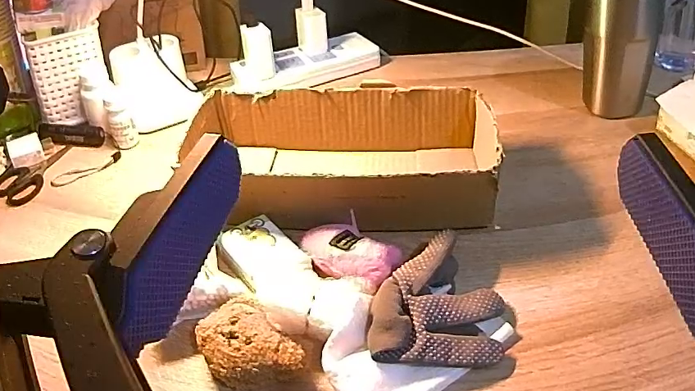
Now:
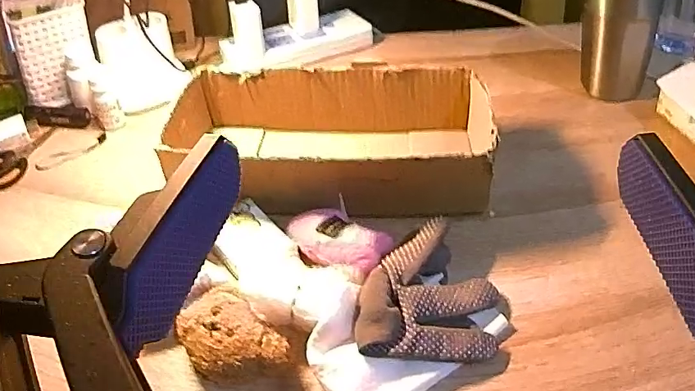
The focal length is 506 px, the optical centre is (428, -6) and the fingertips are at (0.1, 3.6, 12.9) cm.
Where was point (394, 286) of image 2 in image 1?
[405, 296]
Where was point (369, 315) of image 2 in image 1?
[381, 324]
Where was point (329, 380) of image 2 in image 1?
[343, 385]
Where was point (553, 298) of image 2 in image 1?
[556, 307]
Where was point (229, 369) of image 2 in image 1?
[247, 375]
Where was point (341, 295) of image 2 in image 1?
[354, 305]
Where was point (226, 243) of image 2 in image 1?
[242, 256]
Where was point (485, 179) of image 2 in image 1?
[490, 194]
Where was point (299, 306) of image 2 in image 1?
[314, 316]
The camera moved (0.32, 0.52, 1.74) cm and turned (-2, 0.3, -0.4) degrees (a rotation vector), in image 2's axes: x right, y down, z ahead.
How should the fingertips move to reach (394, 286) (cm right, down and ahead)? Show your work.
Match in image 1: (405, 296)
Lens distortion: too large to triangulate
Depth by eye ≈ 27.0 cm
Right of the camera ≈ -2.0 cm
Down from the camera ≈ 17.7 cm
Offset = (right, down, depth) - fingertips = (-2.0, 17.7, 27.0) - (0.1, 3.6, 12.9) = (-2.1, 14.1, 14.1) cm
Between the fingers? no
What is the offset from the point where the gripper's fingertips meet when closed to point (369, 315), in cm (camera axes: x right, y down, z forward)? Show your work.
Match in image 1: (381, 324)
Lens distortion: too large to triangulate
Depth by eye ≈ 25.1 cm
Right of the camera ≈ -3.5 cm
Down from the camera ≈ 18.8 cm
Offset = (right, down, depth) - fingertips = (-3.5, 18.8, 25.1) - (0.1, 3.6, 12.9) = (-3.6, 15.2, 12.2) cm
Between the fingers? no
